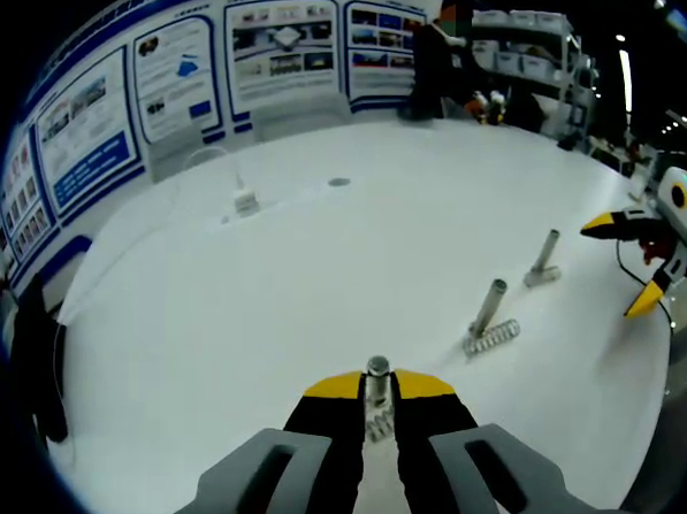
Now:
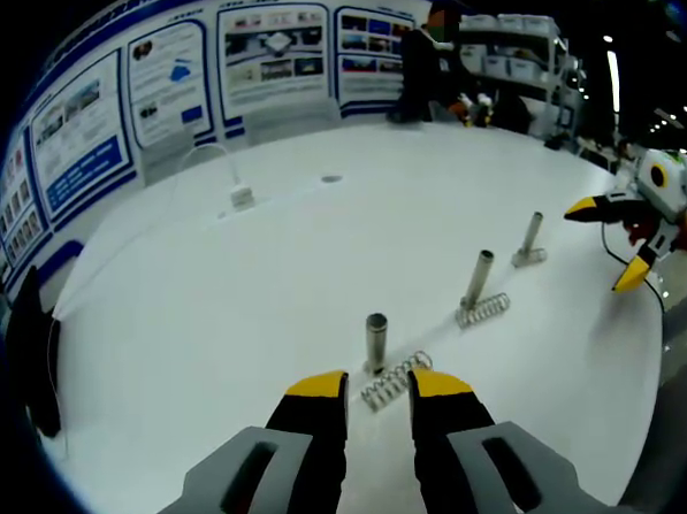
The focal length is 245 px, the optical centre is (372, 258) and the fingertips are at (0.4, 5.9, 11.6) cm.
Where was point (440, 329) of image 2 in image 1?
[446, 356]
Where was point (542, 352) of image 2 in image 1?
[549, 381]
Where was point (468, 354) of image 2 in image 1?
[476, 382]
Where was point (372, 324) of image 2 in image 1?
[373, 368]
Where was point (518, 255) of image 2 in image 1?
[531, 274]
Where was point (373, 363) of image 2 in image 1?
[376, 396]
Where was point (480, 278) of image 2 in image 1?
[491, 307]
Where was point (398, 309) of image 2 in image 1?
[405, 330]
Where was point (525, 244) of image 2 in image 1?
[539, 262]
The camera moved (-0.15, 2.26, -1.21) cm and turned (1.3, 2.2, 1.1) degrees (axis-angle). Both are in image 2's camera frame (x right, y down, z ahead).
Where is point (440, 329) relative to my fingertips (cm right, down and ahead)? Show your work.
Match in image 1: (446, 356)
Lens distortion: too large to triangulate
Estimated depth ≈ 18.7 cm
Right of the camera ≈ 5.5 cm
Down from the camera ≈ 5.8 cm
Offset = (right, down, depth) − fingertips = (5.5, 5.8, 18.7) − (0.4, 5.9, 11.6) = (5.1, -0.1, 7.1) cm
Between the fingers? no
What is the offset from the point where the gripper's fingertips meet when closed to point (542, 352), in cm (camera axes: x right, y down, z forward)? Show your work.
Match in image 1: (549, 381)
Lens distortion: too large to triangulate
Estimated depth ≈ 15.8 cm
Right of the camera ≈ 14.3 cm
Down from the camera ≈ 7.9 cm
Offset = (right, down, depth) − fingertips = (14.3, 7.9, 15.8) − (0.4, 5.9, 11.6) = (13.9, 2.0, 4.2) cm
Between the fingers? no
